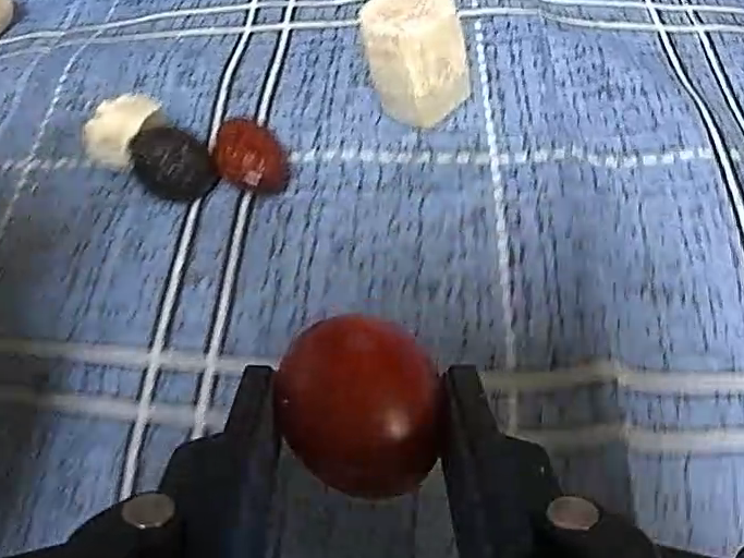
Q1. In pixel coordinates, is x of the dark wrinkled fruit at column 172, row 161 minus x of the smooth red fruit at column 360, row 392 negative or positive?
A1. negative

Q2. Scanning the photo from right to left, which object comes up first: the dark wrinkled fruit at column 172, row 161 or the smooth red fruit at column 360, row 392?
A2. the smooth red fruit

